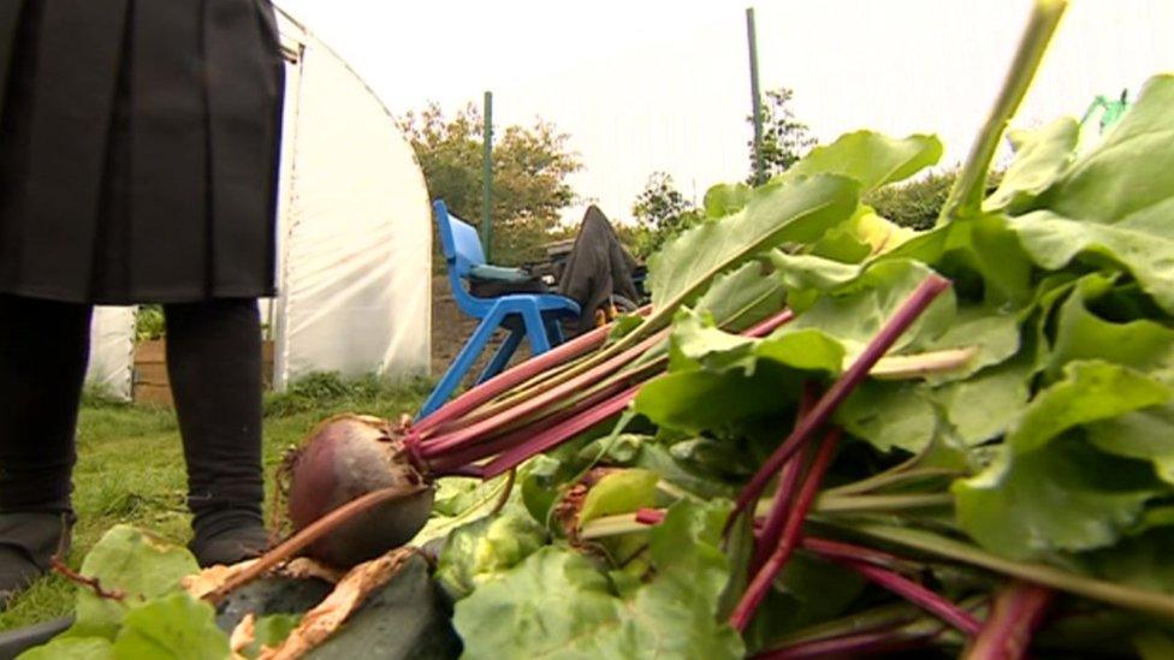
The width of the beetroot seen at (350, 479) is 3 inches.
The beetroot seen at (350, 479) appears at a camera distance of 35 inches.
